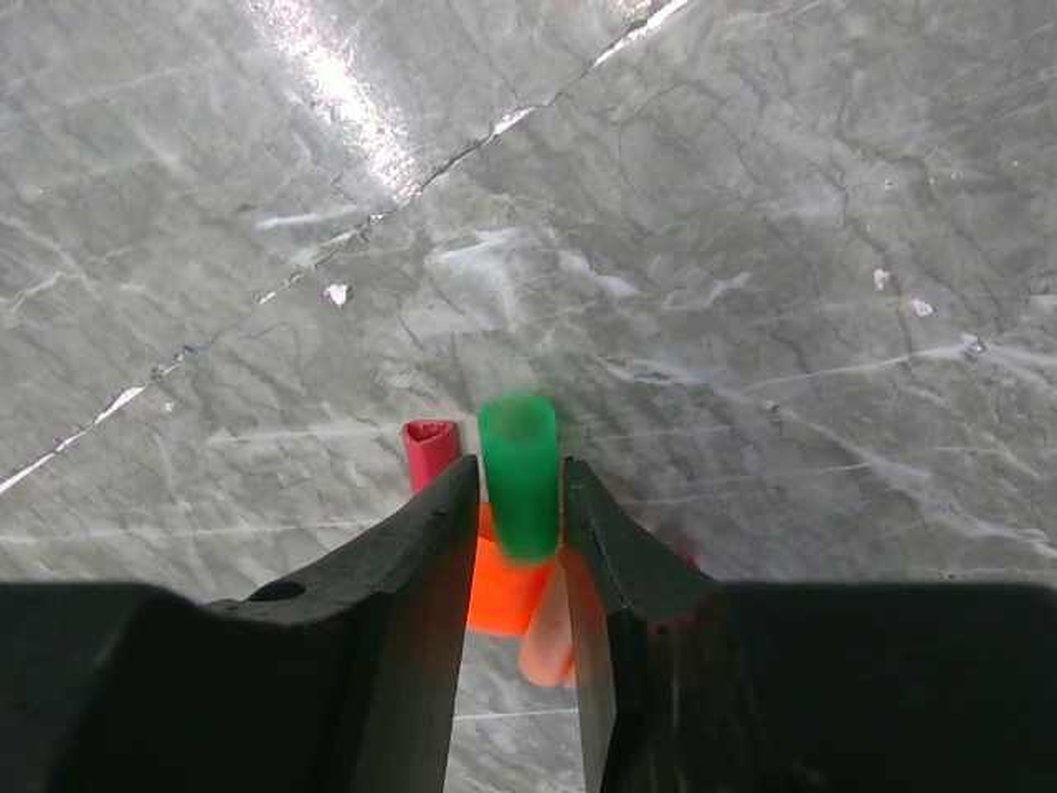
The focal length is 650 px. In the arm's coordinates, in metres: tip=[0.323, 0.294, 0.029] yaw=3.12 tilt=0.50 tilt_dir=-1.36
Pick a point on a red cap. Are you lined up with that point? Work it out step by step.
Red cap: pixel (431, 438)
Spot straight below the gripper: (517, 473)
Error right in the picture ~ -0.022 m
Error up in the picture ~ 0.005 m
Picture right, in the arm's axes = (cos(yaw), sin(yaw)) = (cos(3.12), sin(3.12)) = (-1.000, 0.022)
Picture up, in the arm's axes = (-sin(yaw), cos(yaw)) = (-0.022, -1.000)
Move = error right * picture right + error up * picture up = -0.022 * (-1.000, 0.022) + 0.005 * (-0.022, -1.000) = (0.022, -0.005) m
Goal = tip + move = (0.323, 0.294) + (0.022, -0.005) = (0.345, 0.289) m
Length of the move = sqrt(0.022**2 + (-0.005)**2) = 0.023 m
Lined up (within 0.02 m)? 0.023 >= 0.02, so no
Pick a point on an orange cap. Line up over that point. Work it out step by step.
Orange cap: pixel (507, 590)
Spot straight below the gripper: (517, 473)
Error right in the picture ~ -0.003 m
Error up in the picture ~ -0.034 m
Picture right, in the arm's axes = (cos(yaw), sin(yaw)) = (cos(3.12), sin(3.12)) = (-1.000, 0.022)
Picture up, in the arm's axes = (-sin(yaw), cos(yaw)) = (-0.022, -1.000)
Move = error right * picture right + error up * picture up = -0.003 * (-1.000, 0.022) + (-0.034) * (-0.022, -1.000) = (0.004, 0.034) m
Goal = tip + move = (0.323, 0.294) + (0.004, 0.034) = (0.327, 0.328) m
Length of the move = sqrt(0.004**2 + 0.034**2) = 0.034 m
Lined up to begin with (within 0.02 m)? 0.034 >= 0.02, so no
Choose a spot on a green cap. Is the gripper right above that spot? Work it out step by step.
Green cap: pixel (519, 425)
Spot straight below the gripper: (517, 473)
Error right in the picture ~ 0.001 m
Error up in the picture ~ 0.015 m
Picture right, in the arm's axes = (cos(yaw), sin(yaw)) = (cos(3.12), sin(3.12)) = (-1.000, 0.022)
Picture up, in the arm's axes = (-sin(yaw), cos(yaw)) = (-0.022, -1.000)
Move = error right * picture right + error up * picture up = 0.001 * (-1.000, 0.022) + 0.015 * (-0.022, -1.000) = (-0.001, -0.015) m
Goal = tip + move = (0.323, 0.294) + (-0.001, -0.015) = (0.322, 0.279) m
Length of the move = sqrt((-0.001)**2 + (-0.015)**2) = 0.015 m
Lined up (within 0.02 m)? 0.015 < 0.02, so yes
